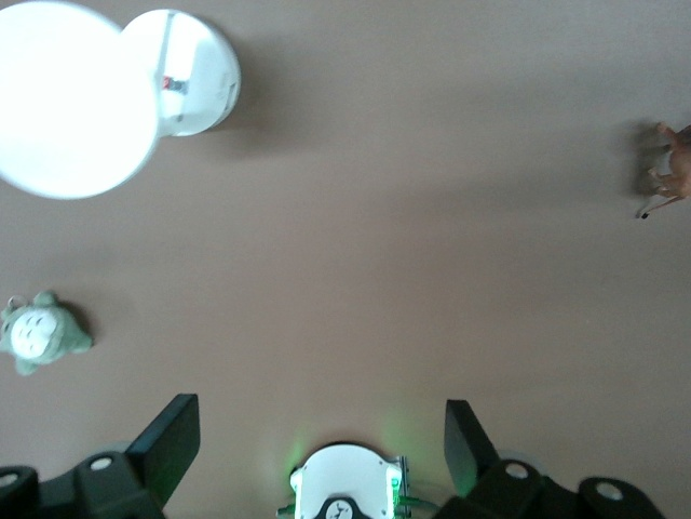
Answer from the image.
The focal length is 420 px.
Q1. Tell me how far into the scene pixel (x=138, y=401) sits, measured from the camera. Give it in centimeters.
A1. 66

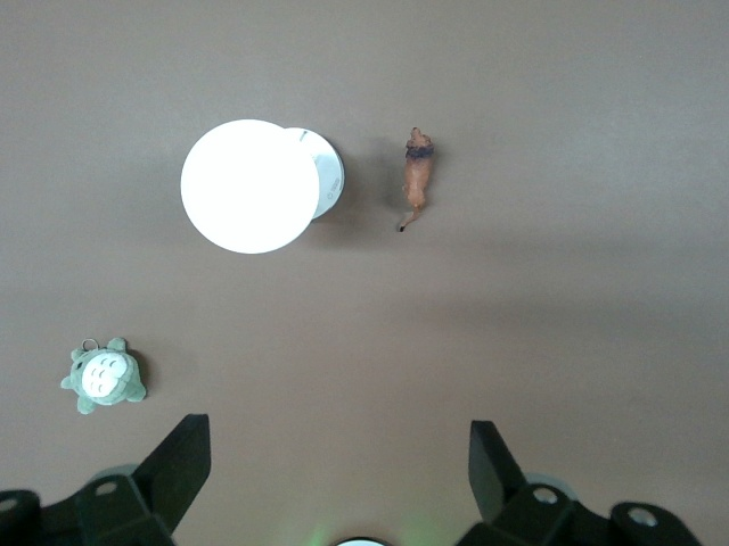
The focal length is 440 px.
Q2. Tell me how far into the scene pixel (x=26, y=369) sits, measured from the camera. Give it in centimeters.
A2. 66

